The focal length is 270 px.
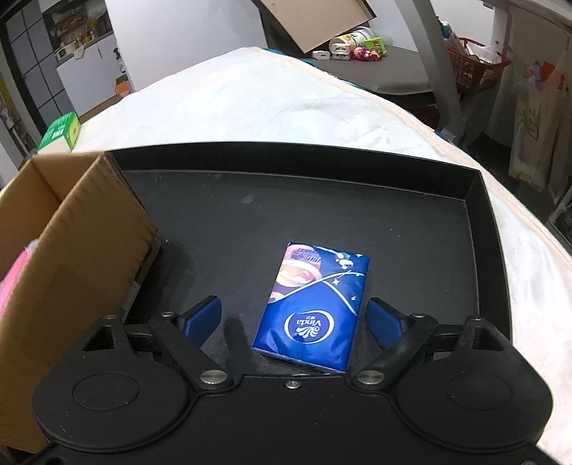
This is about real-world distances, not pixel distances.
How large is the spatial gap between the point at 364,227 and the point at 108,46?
264.3 cm

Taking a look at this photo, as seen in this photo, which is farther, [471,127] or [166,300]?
[471,127]

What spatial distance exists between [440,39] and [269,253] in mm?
390

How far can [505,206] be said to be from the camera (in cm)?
16.4

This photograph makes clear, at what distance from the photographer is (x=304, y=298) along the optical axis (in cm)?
12.8

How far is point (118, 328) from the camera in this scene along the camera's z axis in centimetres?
8.0

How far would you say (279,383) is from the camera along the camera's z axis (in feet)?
0.197

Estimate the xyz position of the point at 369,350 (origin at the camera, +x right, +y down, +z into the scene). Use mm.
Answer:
(41, 60, 127)

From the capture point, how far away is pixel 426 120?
445 millimetres

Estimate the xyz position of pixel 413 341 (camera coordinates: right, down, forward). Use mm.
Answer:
(40, 35, 76)

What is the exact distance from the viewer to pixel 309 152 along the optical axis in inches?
7.60

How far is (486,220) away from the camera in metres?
0.140

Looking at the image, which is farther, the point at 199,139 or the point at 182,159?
the point at 199,139

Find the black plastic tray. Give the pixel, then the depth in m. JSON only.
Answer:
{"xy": [479, 222], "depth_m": 0.150}

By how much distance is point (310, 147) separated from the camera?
0.622 ft

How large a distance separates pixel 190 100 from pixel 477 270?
0.445 meters

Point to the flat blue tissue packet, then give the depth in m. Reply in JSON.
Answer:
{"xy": [312, 312], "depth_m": 0.124}

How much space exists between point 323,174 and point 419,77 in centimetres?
41.1

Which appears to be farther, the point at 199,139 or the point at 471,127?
the point at 471,127
